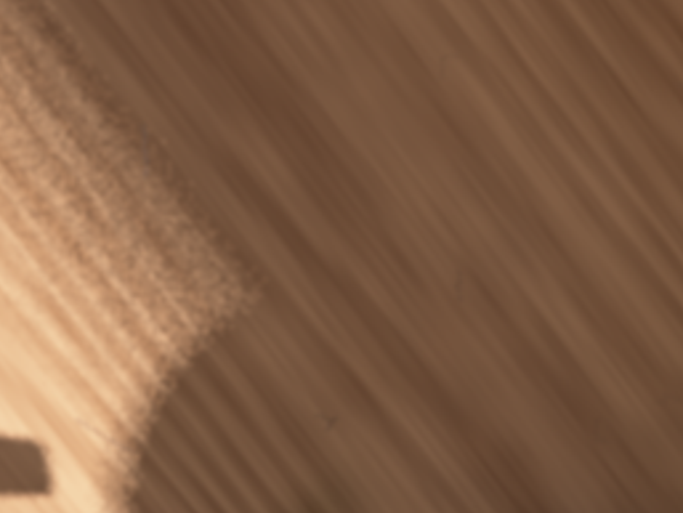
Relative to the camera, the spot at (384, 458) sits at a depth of 15.1 cm.
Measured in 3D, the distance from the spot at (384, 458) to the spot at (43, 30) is 10.6 cm.
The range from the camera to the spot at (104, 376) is 14.4 cm.
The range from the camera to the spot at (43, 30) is 14.0 cm.
